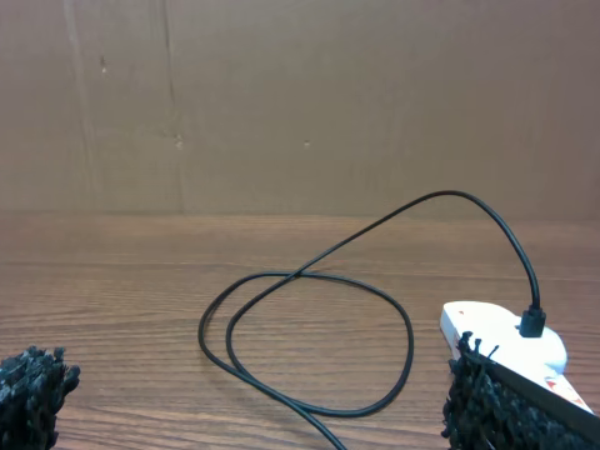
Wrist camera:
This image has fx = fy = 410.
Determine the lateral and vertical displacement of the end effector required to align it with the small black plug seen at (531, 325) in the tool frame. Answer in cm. right: 19.3 centimeters / down: 11.4 centimeters
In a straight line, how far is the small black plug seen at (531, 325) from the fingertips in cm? 27.6 centimeters
